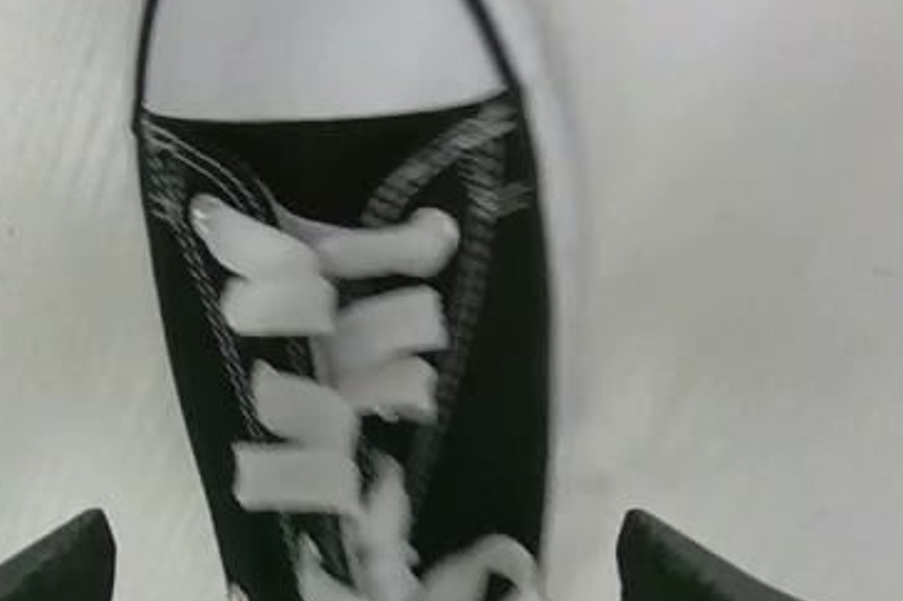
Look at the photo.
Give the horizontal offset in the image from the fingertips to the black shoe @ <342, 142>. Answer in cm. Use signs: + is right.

-0.3

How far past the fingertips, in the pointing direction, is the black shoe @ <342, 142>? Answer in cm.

7.1

